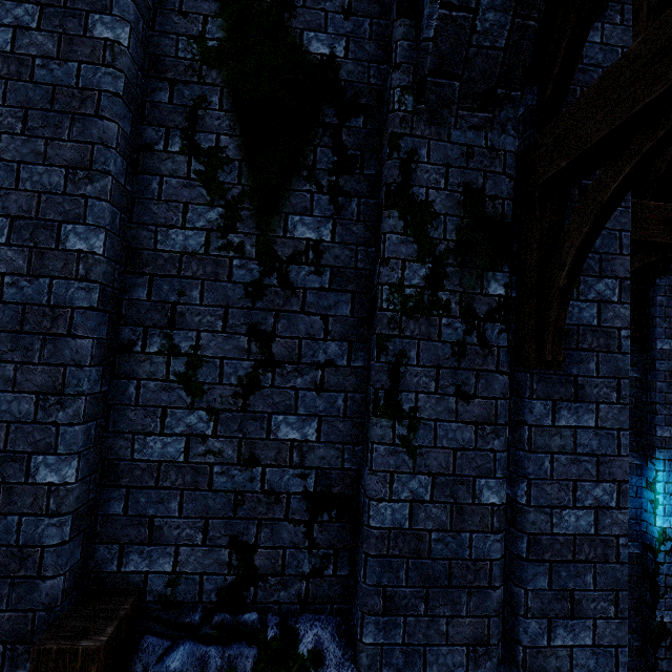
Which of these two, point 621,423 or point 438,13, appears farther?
point 621,423

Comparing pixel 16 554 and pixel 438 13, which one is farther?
pixel 438 13

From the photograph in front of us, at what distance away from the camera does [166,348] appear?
2.49 meters

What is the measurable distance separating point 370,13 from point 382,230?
6.46 ft

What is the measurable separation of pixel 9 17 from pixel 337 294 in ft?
9.47

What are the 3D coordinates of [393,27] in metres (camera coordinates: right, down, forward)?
(0.44, -2.39, 2.61)

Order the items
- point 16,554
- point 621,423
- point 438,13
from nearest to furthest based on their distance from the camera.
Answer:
point 16,554
point 438,13
point 621,423

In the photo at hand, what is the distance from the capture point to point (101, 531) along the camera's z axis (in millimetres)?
2373

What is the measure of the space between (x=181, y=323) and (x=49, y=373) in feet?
2.72

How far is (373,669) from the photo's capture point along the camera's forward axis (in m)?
2.20

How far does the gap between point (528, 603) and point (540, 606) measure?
0.09m

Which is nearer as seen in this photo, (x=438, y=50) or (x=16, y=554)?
(x=16, y=554)

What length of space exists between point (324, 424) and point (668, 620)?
742 cm

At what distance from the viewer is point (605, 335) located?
249cm

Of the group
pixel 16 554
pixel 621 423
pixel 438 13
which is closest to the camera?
pixel 16 554

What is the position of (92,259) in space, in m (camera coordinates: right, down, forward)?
(-1.61, -0.50, 2.22)

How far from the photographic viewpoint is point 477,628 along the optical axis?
2270mm

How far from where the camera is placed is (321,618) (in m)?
2.42

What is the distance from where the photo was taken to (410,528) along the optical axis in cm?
227

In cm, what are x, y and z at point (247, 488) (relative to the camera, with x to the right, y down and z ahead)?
(-65, 113, 248)

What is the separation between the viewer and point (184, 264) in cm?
254

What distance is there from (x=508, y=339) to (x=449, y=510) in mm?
1272

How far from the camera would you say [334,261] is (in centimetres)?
264
